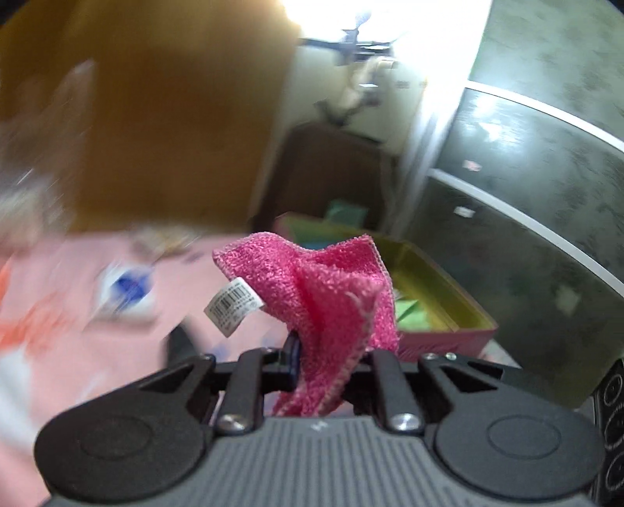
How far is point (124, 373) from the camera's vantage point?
188 millimetres

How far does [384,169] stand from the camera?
0.663 meters

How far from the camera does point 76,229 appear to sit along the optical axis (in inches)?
13.16

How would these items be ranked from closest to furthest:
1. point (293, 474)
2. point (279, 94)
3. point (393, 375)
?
point (293, 474) < point (393, 375) < point (279, 94)

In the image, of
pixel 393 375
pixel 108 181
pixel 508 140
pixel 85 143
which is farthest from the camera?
pixel 508 140

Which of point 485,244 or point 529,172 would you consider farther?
point 485,244

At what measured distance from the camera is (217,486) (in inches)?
1.53

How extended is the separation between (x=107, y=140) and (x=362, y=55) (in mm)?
485

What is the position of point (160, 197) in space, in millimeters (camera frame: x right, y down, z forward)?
(-264, -110, 419)

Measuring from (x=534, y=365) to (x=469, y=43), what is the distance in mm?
806

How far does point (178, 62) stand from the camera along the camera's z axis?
1.016 ft

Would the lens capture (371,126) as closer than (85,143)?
No

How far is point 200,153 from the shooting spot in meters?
0.418

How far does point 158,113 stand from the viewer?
1.115ft

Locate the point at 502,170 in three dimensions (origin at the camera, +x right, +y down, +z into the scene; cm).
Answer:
(41.1, -20.9, 52.6)

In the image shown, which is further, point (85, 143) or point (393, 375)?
point (85, 143)

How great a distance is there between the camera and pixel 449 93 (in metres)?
0.589

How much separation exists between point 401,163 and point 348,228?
0.298 m

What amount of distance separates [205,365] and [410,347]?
0.262 metres

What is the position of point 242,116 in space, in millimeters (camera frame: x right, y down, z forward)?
(-126, -242, 420)

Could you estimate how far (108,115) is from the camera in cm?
29.1

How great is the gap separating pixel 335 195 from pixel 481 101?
1.452 ft

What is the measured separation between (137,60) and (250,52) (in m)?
0.180
